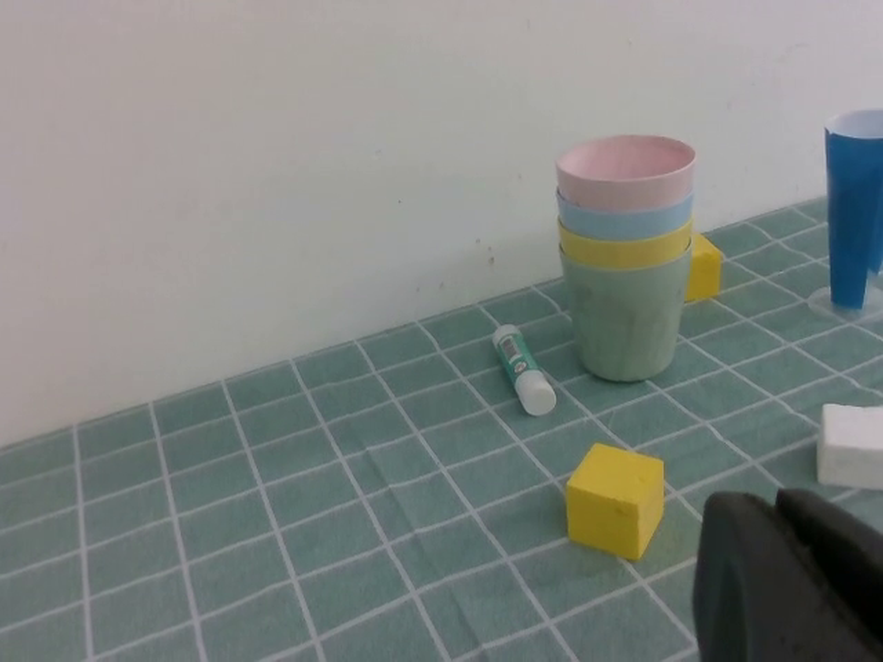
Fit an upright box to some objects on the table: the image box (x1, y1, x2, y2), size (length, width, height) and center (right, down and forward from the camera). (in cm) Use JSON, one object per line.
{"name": "yellow cube", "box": [566, 444, 665, 560], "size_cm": [3.9, 3.6, 3.8], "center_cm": [8.7, 8.7, 41.5]}

